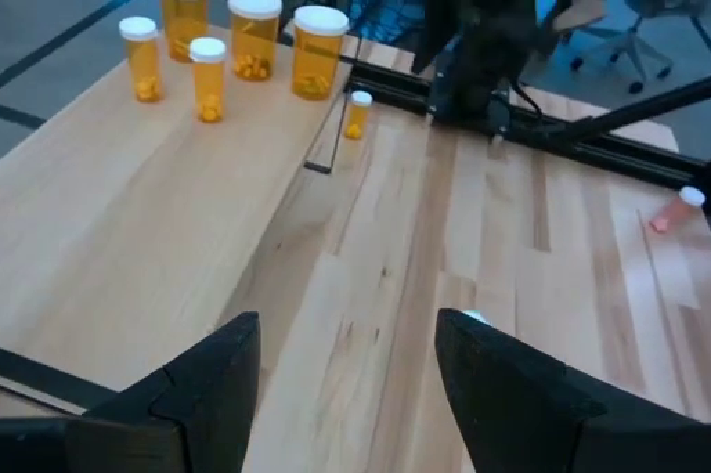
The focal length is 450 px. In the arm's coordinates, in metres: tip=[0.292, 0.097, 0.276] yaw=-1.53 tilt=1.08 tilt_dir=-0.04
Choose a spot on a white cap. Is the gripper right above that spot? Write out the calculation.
White cap: pixel (322, 26)
Spot straight below the gripper: below the image
Offset right in the image ≈ 0.011 m
Offset up in the image ≈ 0.320 m
Image right, in the arm's axes = (cos(yaw), sin(yaw)) = (cos(-1.53), sin(-1.53)) = (0.041, -0.999)
Image up, in the arm's axes = (-sin(yaw), cos(yaw)) = (0.999, 0.041)
Move = offset right * image right + offset up * image up = 0.011 * (0.041, -0.999) + 0.320 * (0.999, 0.041) = (0.320, 0.002) m
Goal = tip + move = (0.292, 0.097) + (0.320, 0.002) = (0.612, 0.099) m
Length of the move = sqrt(0.320^2 + 0.002^2) = 0.320 m
Lined up (within 0.02 m)? 0.320 >= 0.02, so no
